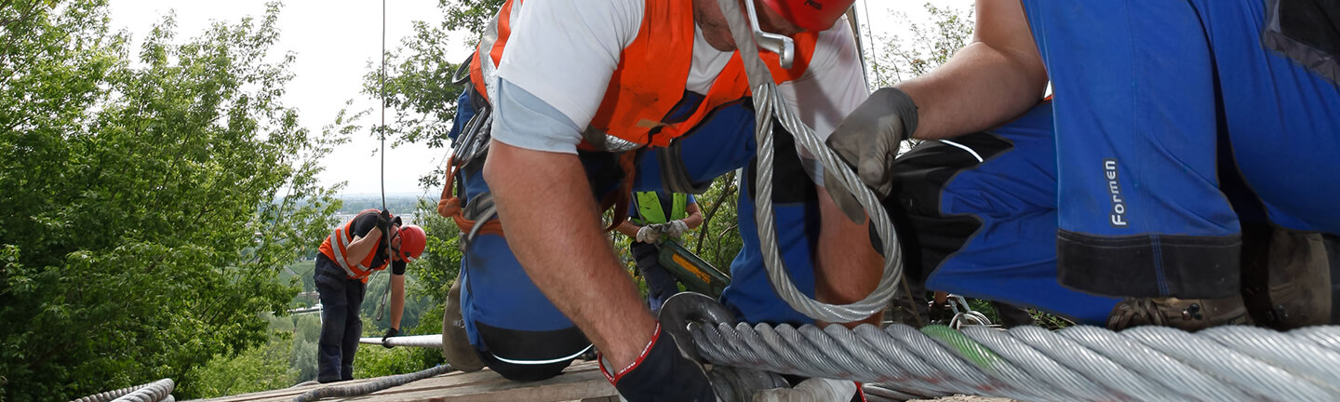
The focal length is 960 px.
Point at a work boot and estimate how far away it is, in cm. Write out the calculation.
Pixel: (1178, 313)
Endpoints: (1107, 316), (1246, 311)
Size in pixels = sqrt((1246 - 1107)^2 + (316 - 311)^2) = 139 px
True size ≈ 22.9 cm
Distance = focal length * true size / size in pixels = 960 * 22.9 / 139 = 158.2 cm
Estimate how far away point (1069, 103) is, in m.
1.60
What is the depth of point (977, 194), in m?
2.03
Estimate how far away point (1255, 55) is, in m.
1.55
